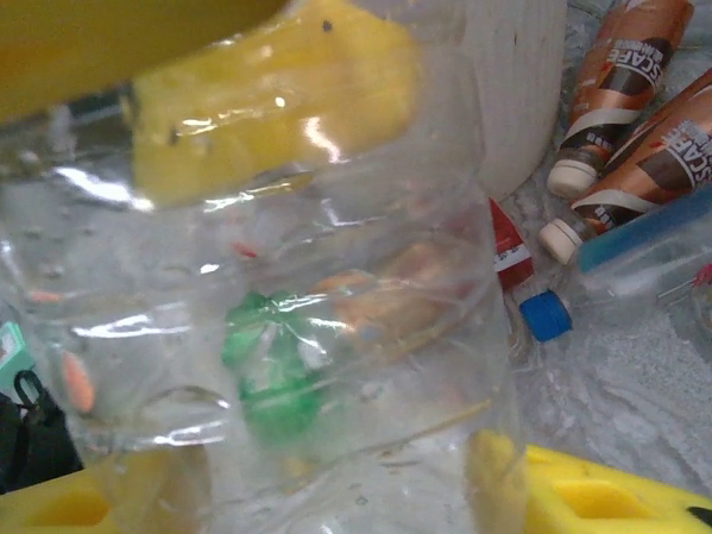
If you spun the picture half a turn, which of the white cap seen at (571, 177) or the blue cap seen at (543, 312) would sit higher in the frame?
The blue cap.
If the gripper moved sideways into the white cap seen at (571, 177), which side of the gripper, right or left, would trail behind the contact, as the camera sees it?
Left.
